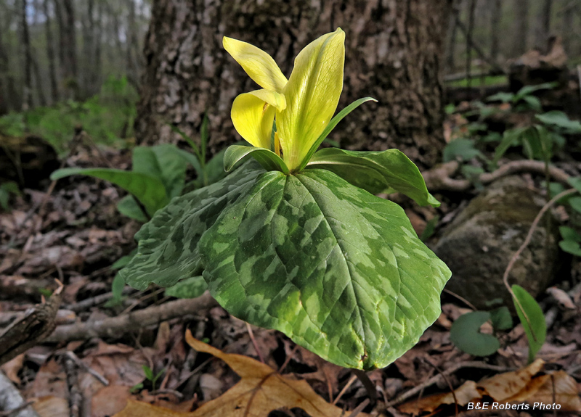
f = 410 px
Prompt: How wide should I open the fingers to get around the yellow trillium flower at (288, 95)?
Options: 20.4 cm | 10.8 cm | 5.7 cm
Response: 5.7 cm

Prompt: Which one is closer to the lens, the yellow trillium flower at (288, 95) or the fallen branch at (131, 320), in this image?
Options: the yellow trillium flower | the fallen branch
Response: the yellow trillium flower

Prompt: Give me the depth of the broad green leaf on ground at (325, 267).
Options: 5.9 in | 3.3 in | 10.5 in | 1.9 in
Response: 5.9 in

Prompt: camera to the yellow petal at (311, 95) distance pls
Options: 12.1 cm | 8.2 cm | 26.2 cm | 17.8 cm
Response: 17.8 cm

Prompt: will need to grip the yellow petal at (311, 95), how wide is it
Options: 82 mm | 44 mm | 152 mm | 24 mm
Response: 24 mm

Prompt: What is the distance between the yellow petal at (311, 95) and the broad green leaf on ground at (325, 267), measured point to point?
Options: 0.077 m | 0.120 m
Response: 0.077 m

